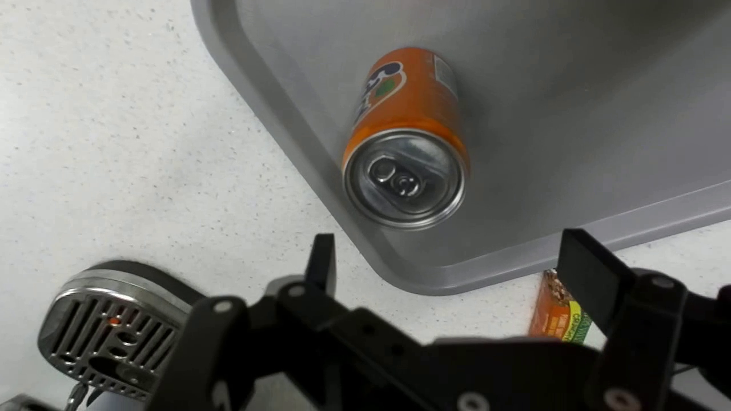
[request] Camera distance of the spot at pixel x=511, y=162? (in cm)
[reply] 28.8
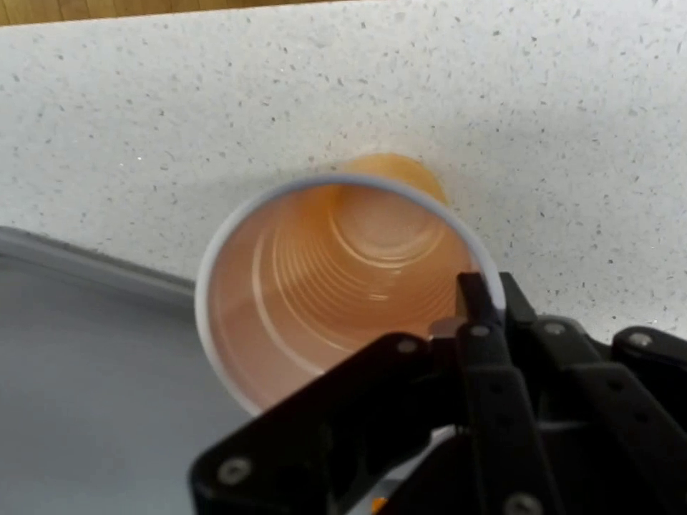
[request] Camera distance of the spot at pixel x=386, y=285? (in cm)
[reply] 24.2
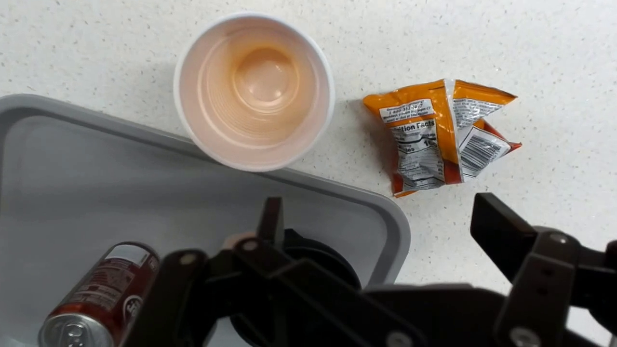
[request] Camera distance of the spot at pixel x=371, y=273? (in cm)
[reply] 38.5
